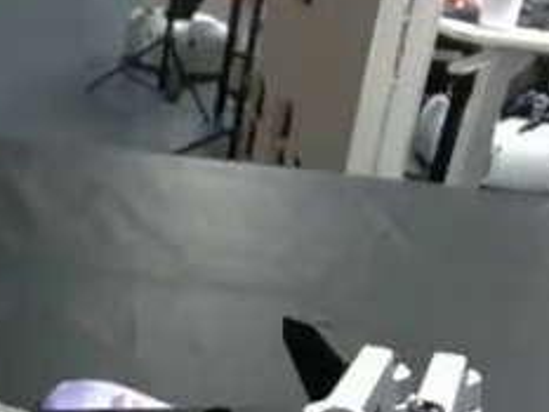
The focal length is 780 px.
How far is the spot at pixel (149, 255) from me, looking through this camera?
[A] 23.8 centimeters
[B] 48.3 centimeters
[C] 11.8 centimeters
[B]

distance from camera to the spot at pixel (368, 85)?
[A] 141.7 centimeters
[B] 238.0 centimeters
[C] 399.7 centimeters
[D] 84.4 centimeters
[A]

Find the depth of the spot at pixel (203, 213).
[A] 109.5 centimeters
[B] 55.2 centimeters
[B]

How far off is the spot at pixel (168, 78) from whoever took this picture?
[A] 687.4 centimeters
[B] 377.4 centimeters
[B]

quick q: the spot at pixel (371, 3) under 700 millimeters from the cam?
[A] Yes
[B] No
[B]

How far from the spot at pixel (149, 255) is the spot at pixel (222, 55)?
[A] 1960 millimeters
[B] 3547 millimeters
[B]

